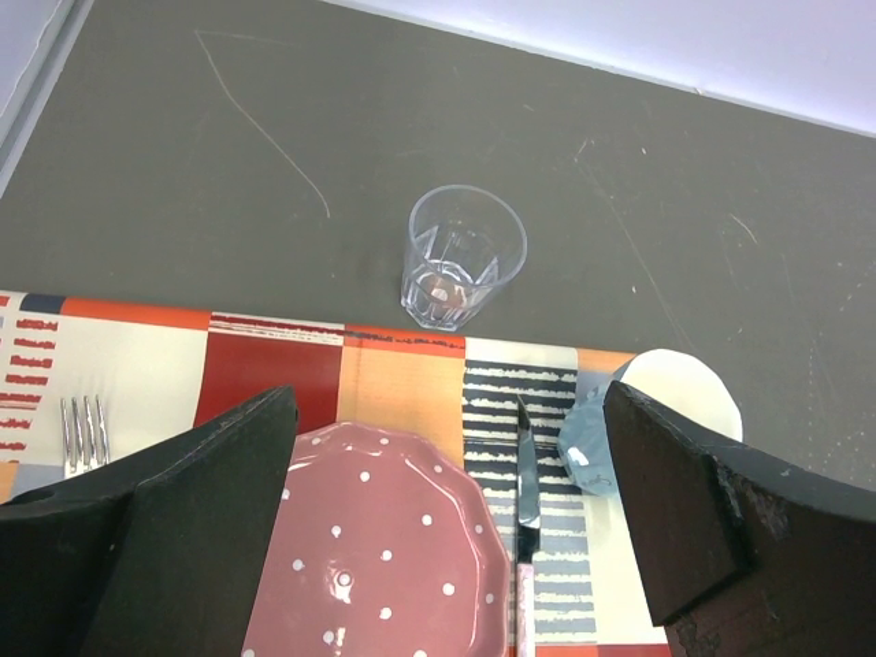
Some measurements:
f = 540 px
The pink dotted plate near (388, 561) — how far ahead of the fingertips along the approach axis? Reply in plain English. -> Approx. 2.2 cm.
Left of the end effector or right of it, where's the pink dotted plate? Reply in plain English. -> From what I can see, left.
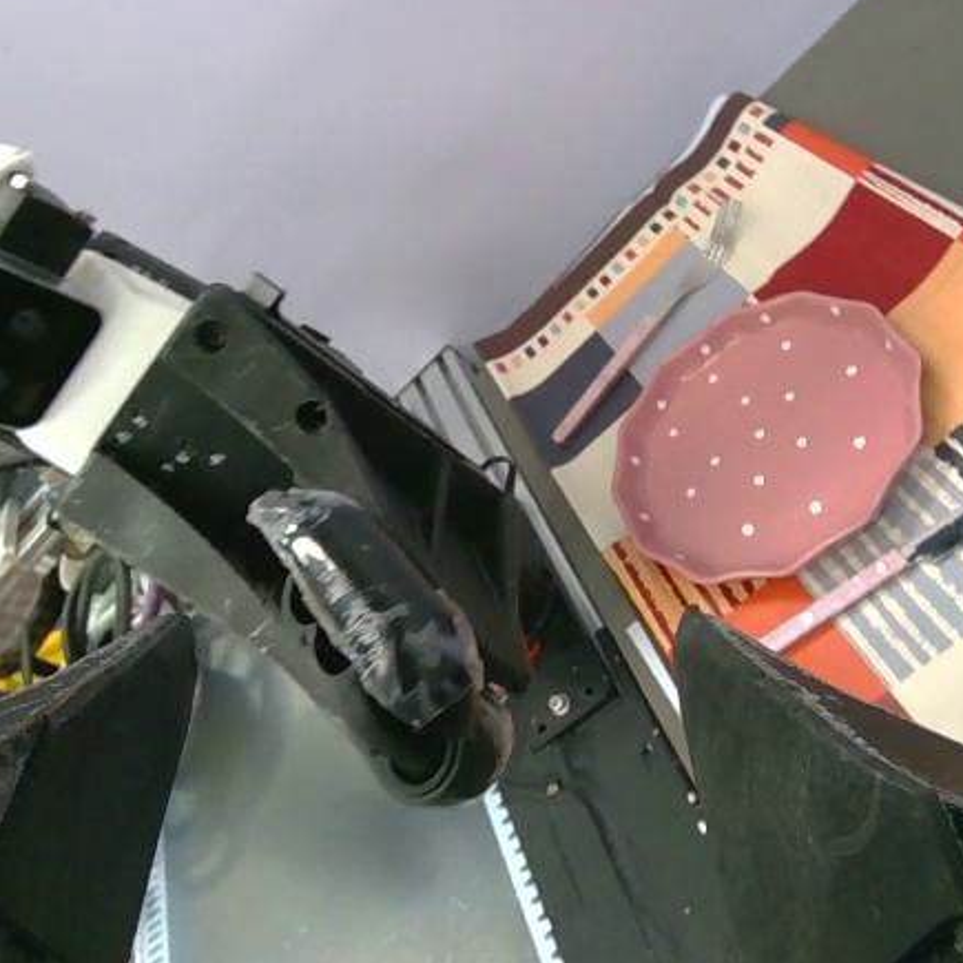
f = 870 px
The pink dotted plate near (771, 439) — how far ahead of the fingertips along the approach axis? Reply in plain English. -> Approx. 29.4 cm.
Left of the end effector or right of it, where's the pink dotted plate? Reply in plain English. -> From what I can see, right.
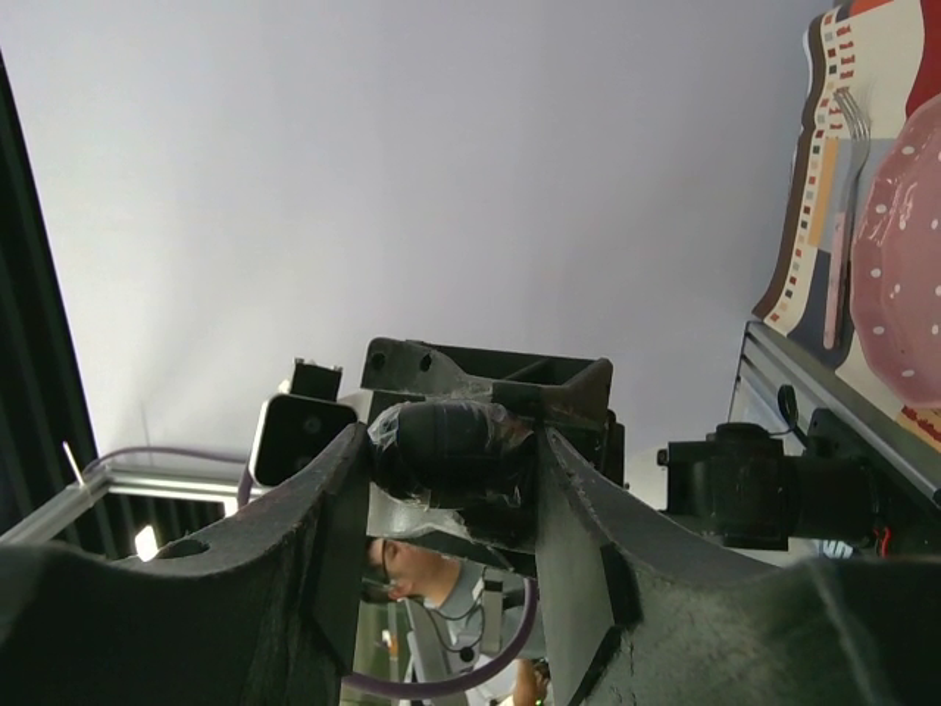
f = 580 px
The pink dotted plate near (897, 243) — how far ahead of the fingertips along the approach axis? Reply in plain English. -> Approx. 24.0 cm.
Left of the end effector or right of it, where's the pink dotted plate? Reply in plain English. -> From what I can see, right.
